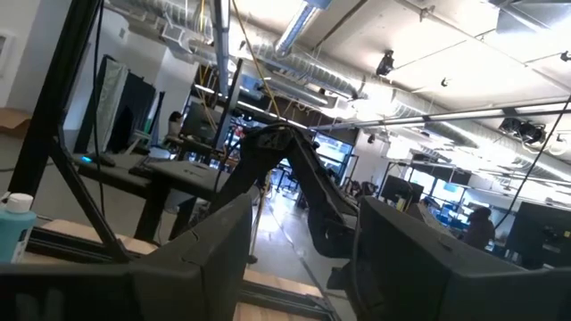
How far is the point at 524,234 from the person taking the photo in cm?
240.8

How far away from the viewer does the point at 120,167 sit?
3.994 feet

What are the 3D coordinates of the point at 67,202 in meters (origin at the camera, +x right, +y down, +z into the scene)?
(-2.095, 0.393, 2.773)

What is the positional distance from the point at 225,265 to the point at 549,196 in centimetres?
553.8

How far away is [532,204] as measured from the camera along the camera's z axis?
2444mm

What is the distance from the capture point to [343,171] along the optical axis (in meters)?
5.526

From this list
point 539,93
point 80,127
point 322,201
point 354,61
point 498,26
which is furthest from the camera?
point 80,127

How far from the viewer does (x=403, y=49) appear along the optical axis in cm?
359.9

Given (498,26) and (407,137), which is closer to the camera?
(498,26)

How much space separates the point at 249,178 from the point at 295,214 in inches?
212.65

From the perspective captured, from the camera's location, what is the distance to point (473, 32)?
2852 mm

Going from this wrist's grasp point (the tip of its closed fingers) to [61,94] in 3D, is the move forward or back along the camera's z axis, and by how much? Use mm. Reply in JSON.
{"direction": "forward", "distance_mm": 450}

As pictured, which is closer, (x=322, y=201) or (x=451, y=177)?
(x=322, y=201)

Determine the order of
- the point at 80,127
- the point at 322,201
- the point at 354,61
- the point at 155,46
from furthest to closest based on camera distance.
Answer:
the point at 155,46 > the point at 80,127 > the point at 354,61 > the point at 322,201

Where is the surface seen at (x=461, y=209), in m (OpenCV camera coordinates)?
(3.031, 0.795, 4.877)

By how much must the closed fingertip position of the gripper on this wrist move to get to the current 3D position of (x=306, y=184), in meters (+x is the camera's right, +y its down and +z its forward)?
(0.023, 0.014, 0.321)

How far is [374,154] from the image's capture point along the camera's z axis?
5466 mm

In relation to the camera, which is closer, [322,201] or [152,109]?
[322,201]

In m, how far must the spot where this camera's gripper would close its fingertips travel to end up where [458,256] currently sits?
0.054

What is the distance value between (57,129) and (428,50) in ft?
12.522

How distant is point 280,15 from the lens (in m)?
3.731

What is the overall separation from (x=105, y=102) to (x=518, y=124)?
628.3 centimetres

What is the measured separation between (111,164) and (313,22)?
130.79 inches

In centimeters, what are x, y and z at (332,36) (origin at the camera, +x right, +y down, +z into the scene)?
(66.2, -171.2, 390.4)

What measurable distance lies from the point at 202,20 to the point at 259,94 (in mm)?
1760

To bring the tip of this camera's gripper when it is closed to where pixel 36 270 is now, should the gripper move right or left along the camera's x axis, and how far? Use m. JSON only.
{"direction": "left", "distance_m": 0.040}

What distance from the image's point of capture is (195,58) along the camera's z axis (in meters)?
5.252
